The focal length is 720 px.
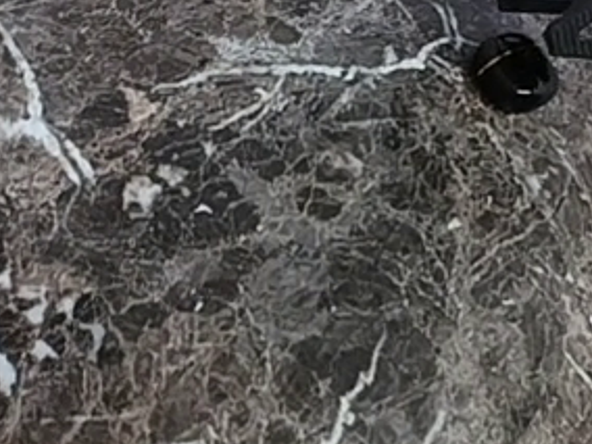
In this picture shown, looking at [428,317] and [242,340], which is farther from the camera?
[428,317]

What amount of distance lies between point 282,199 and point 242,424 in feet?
0.284

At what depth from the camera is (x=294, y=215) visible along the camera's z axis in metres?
0.261

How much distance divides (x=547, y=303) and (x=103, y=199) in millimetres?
197

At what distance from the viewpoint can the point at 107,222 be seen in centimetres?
22.3

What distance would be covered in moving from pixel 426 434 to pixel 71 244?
0.135 meters

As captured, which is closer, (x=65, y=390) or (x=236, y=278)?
(x=65, y=390)

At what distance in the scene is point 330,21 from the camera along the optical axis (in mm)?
324

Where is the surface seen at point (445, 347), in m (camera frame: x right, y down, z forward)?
(0.056, 0.048, 0.266)

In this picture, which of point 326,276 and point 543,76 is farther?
point 543,76

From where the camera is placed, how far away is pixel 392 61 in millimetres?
333

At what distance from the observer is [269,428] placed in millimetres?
217

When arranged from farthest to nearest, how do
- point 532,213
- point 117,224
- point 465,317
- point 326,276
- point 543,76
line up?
1. point 543,76
2. point 532,213
3. point 465,317
4. point 326,276
5. point 117,224

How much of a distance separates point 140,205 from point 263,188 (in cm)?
4.9

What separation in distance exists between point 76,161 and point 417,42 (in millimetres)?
196

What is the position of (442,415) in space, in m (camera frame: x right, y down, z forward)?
(0.052, 0.071, 0.250)

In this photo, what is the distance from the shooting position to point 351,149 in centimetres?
29.2

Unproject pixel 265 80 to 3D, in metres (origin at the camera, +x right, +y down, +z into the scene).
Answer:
(-0.013, -0.057, 0.286)

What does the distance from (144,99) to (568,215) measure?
0.219 meters

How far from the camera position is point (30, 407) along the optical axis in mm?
184

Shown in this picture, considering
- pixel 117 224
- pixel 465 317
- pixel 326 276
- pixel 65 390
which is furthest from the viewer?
pixel 465 317

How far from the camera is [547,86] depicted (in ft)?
1.179

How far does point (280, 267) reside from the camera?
248mm
